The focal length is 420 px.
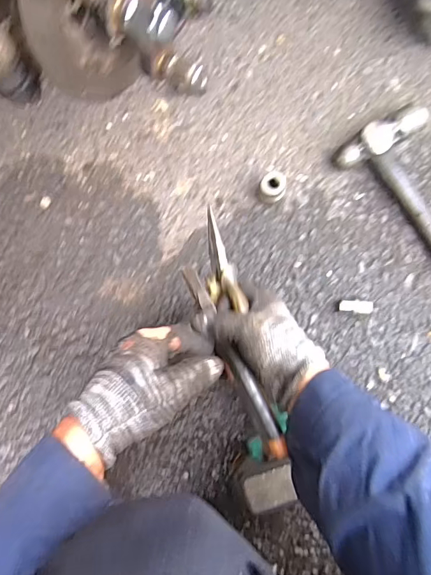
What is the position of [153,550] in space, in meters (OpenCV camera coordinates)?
(-0.029, 0.124, 0.198)

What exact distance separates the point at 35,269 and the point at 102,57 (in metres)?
0.35

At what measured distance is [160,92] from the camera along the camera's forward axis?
0.60m

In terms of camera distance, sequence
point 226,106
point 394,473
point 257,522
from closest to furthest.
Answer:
point 394,473, point 257,522, point 226,106

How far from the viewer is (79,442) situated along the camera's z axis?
0.29 metres

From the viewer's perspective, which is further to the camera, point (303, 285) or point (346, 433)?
point (303, 285)

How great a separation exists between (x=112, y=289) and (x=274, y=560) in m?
0.41

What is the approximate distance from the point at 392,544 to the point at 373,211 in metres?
0.42

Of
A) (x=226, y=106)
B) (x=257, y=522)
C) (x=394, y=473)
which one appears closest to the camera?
(x=394, y=473)

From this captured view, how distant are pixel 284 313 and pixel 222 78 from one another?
15.45 inches

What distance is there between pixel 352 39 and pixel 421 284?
36.2 cm

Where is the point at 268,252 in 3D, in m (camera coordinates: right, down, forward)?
(0.072, -0.048, 0.570)

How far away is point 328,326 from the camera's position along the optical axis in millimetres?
554

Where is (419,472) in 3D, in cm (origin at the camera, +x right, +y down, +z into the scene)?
(13.3, 12.1, 27.3)

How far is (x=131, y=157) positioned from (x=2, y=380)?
0.35m

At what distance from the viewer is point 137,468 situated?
1.781 feet

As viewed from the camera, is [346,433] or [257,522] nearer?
[346,433]

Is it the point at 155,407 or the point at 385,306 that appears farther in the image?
the point at 385,306

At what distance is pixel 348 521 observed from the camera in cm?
28.4

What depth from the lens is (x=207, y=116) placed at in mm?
597

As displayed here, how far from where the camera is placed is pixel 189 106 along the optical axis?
1.964 feet

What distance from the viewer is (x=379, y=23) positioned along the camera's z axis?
60.2 cm

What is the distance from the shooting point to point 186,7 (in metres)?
0.26
